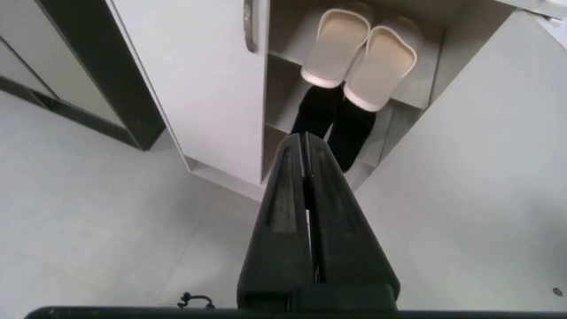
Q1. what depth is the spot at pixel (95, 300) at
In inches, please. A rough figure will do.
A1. About 32 in.

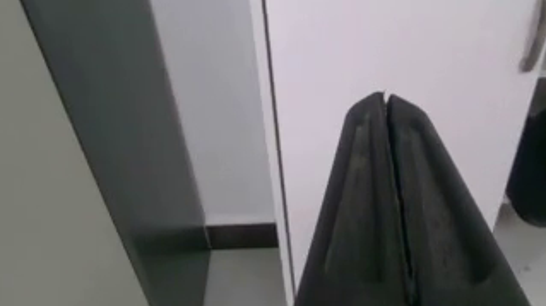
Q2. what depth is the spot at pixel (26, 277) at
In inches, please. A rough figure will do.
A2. About 27 in.

